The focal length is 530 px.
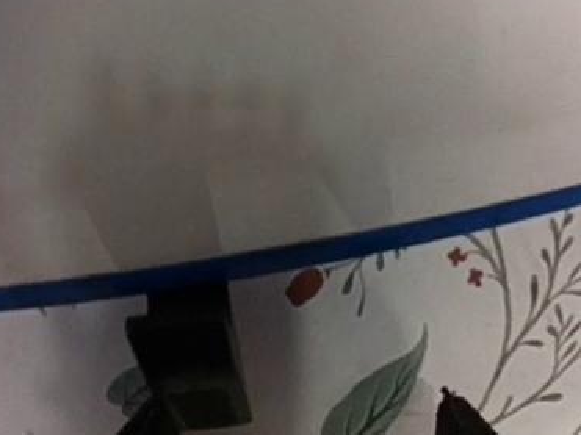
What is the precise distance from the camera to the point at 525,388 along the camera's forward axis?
11.2 centimetres

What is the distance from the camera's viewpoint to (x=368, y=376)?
0.106 metres

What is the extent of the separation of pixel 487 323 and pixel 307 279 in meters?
0.041

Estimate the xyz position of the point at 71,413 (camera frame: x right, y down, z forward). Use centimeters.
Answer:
(-4.4, 4.1, 9.9)

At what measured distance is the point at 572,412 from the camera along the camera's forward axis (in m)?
0.114

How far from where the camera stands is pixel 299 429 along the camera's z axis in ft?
0.344

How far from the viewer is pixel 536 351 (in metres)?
0.111

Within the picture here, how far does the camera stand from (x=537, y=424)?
11.3cm

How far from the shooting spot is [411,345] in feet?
0.351

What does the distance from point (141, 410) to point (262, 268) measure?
3.5 cm

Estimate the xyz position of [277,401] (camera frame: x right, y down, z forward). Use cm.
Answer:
(-0.3, 3.7, 10.4)

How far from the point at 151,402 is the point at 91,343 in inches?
0.68

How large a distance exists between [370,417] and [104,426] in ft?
0.179

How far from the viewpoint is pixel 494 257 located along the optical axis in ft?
0.355

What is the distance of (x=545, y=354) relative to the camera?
11.2 centimetres

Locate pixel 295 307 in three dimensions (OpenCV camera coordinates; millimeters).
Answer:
(1, 18, 103)
